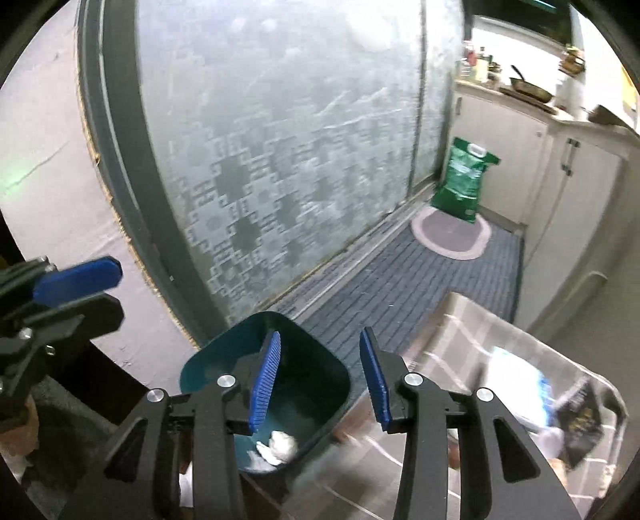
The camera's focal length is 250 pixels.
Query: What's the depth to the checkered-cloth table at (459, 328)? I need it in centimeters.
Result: 17.4 centimeters
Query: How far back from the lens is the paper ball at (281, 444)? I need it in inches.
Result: 17.5 inches
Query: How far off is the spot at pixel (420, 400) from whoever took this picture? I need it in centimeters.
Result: 6.5 centimeters
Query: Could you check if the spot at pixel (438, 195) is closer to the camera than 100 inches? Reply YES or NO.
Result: YES
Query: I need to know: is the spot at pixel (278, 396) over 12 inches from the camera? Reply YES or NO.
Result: YES
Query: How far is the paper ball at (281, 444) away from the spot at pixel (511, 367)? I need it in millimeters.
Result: 500 millimeters
